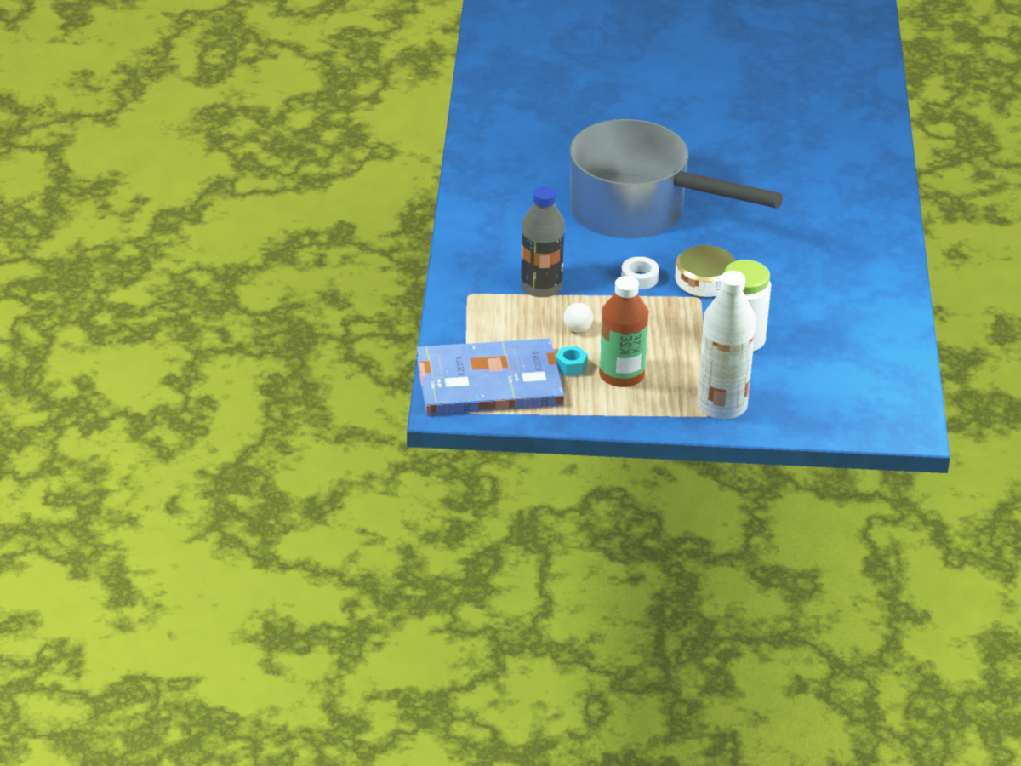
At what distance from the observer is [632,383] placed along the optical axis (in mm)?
3566

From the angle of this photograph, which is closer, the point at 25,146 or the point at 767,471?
the point at 767,471

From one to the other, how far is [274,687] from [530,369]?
2.785 feet

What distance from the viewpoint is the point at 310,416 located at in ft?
15.270

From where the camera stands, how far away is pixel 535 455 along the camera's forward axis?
15.036 ft

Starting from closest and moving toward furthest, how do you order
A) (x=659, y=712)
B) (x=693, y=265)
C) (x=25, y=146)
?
(x=693, y=265), (x=659, y=712), (x=25, y=146)

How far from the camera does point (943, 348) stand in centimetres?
484.0

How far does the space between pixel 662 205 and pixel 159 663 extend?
1091 mm

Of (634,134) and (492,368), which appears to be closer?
(492,368)

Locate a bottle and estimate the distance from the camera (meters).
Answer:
(727, 351), 3.447 meters

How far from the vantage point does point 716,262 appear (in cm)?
373.3

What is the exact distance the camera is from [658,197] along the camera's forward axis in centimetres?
379.9

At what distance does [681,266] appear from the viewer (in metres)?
3.724

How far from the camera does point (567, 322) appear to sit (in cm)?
364.0

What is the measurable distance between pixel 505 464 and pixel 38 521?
2.595 feet

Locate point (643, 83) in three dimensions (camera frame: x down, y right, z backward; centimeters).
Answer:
(-46.6, 20.7, -416.0)

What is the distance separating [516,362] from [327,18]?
228.9cm

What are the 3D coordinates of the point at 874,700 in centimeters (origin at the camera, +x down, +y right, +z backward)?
(49.1, 56.4, -413.9)
